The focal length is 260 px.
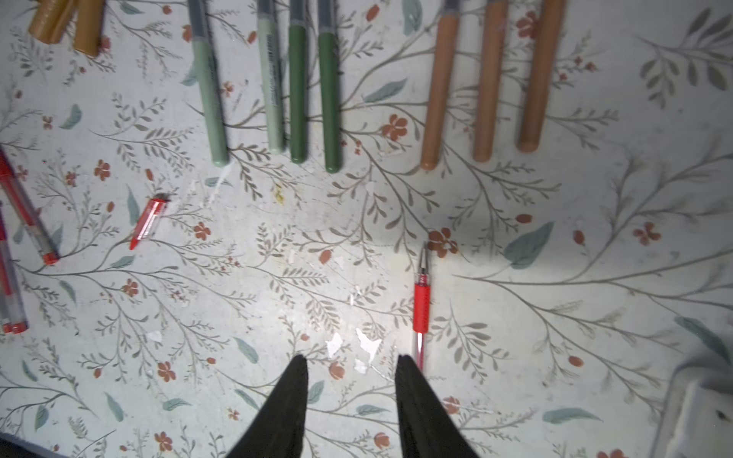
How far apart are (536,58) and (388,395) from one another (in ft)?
0.718

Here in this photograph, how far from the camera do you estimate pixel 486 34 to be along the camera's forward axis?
0.147 metres

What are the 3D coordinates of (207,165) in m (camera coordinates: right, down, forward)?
(-0.114, -0.042, 0.198)

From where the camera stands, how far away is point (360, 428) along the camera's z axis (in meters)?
0.191

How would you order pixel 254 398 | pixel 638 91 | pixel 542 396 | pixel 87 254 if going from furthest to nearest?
1. pixel 87 254
2. pixel 254 398
3. pixel 542 396
4. pixel 638 91

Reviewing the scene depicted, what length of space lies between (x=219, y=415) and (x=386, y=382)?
0.147m

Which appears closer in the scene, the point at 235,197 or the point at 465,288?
the point at 465,288

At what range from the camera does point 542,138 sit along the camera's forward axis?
152 mm

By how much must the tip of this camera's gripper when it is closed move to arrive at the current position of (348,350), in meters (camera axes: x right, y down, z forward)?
(-0.006, 0.035, 0.093)

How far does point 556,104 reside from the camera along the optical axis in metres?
0.149

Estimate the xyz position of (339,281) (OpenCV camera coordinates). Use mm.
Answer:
(-11, 38, 184)

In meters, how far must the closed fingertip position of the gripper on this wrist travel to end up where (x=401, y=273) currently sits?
0.088

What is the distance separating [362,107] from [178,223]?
0.168m

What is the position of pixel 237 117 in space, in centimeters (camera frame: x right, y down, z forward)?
(-8.7, -7.4, 19.0)

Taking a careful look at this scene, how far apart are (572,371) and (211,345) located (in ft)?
0.847

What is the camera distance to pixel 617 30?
14.0 cm

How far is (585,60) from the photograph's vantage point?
0.144 meters

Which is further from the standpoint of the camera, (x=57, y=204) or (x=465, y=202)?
(x=57, y=204)

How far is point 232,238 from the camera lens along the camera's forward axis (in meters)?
0.198

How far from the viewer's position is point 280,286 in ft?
0.636

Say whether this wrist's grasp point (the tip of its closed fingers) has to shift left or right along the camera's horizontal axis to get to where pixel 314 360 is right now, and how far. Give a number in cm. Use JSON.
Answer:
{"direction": "left", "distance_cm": 3.2}

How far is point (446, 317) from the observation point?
0.172 meters

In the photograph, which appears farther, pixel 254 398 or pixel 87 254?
pixel 87 254

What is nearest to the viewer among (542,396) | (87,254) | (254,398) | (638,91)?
(638,91)

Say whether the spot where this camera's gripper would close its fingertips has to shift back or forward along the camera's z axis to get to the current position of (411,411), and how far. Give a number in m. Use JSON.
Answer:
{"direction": "back", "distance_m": 0.023}

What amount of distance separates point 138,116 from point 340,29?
17.3cm

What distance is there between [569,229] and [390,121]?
125 mm
